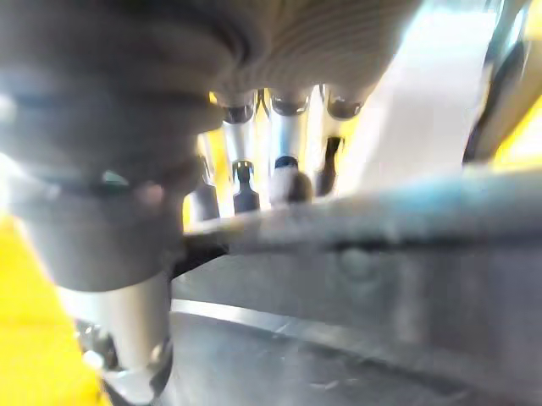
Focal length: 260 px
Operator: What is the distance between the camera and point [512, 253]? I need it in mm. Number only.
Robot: 77
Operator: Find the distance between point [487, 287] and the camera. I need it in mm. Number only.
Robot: 117
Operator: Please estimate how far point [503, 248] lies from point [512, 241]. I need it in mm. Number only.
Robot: 3
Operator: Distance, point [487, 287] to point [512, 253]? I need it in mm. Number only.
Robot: 53
